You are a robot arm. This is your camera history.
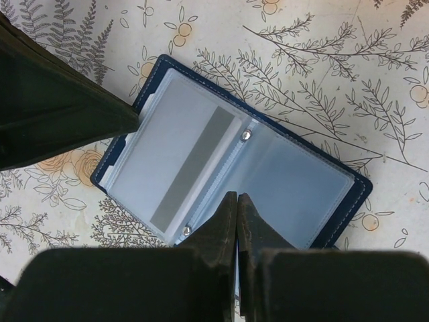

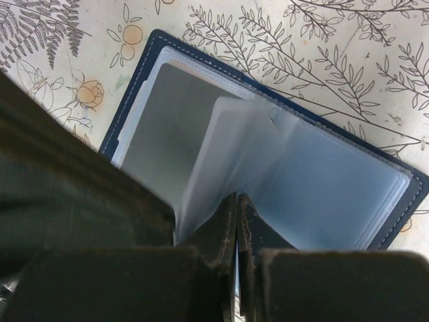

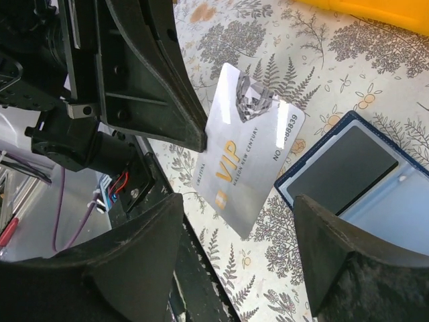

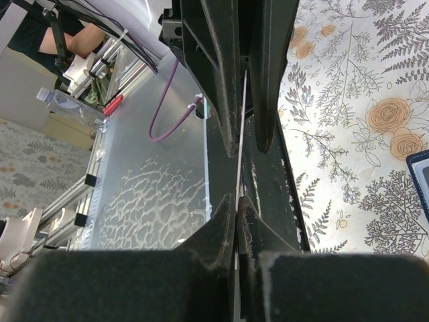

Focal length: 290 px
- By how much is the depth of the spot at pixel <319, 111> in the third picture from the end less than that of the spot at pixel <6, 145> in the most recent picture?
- 192.6 cm.
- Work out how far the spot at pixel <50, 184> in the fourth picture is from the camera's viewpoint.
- 211.6 cm.
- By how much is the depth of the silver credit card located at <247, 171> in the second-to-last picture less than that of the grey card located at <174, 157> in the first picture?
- 4.0 cm.
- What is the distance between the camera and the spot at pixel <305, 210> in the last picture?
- 29.6 cm.
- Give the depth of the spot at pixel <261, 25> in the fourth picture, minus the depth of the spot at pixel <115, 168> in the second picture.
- 3.6 cm.
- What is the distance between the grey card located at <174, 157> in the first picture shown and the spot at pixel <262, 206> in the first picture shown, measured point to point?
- 6.4 cm.
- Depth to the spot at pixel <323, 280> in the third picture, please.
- 9.1 cm.
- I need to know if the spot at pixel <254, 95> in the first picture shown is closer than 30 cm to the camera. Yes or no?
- Yes.
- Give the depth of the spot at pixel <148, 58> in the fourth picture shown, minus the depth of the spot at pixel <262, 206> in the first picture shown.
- 61.9 cm.
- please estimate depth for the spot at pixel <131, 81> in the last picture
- 91.0 cm.
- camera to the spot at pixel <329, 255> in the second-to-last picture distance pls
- 8.5 cm.
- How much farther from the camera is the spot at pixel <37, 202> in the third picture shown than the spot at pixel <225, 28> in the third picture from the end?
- 62.3 cm.
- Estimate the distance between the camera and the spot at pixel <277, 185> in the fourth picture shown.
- 33.5 cm.
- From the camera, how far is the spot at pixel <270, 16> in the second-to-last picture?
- 40.5 cm.
